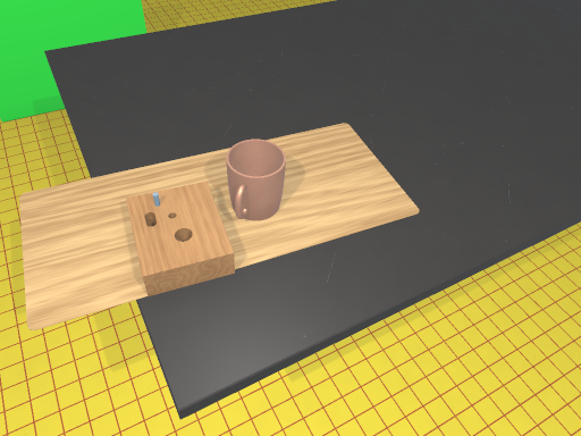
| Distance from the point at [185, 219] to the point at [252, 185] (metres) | 0.109m |
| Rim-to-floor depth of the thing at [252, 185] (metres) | 0.092m |
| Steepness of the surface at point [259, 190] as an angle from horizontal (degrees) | 89 degrees |
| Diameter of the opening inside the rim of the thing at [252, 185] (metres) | 0.083m |
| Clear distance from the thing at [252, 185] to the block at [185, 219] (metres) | 0.024m |
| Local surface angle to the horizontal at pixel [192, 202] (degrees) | 0 degrees |
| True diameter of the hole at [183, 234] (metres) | 0.025m |
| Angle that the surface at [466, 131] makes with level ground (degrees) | 0 degrees |
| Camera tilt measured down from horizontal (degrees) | 47 degrees |
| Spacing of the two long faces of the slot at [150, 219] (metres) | 0.014m |
